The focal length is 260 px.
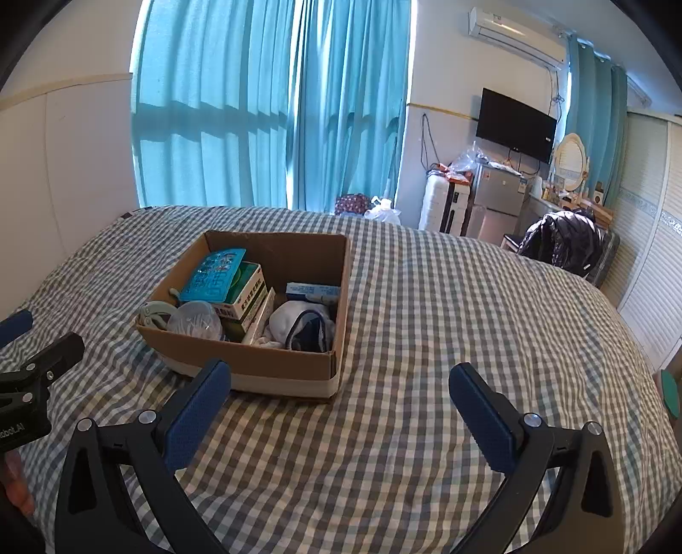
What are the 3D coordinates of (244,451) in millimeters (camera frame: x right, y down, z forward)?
(-98, 169, 218)

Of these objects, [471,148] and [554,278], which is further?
[471,148]

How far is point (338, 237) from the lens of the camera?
1.113ft

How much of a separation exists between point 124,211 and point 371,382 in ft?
2.822

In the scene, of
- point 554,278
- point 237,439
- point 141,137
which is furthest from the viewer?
point 141,137

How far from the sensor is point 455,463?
0.203 metres

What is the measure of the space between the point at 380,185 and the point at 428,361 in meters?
2.087

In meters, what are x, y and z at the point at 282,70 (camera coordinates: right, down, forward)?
(-0.426, -1.582, 1.414)

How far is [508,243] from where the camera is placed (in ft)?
4.470

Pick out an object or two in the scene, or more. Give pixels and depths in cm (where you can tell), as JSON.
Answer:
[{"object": "teal packet", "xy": [213, 275], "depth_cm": 30.2}, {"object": "small blue-white box", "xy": [313, 292], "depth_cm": 33.8}, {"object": "open cardboard box", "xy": [256, 362], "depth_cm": 21.6}, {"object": "checked bedspread", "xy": [448, 341], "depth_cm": 34.1}, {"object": "green-and-white medicine box", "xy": [249, 296], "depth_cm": 31.3}, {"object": "clear round tub", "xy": [194, 326]}]

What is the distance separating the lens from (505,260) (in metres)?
0.503

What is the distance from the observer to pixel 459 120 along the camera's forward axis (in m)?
1.599

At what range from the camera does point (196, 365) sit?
0.763ft

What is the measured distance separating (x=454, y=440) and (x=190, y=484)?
0.280m

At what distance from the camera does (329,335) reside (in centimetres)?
24.0

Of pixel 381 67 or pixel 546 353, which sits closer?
pixel 546 353

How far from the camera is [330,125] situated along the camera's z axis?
190.7 cm

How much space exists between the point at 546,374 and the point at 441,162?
6.468 ft
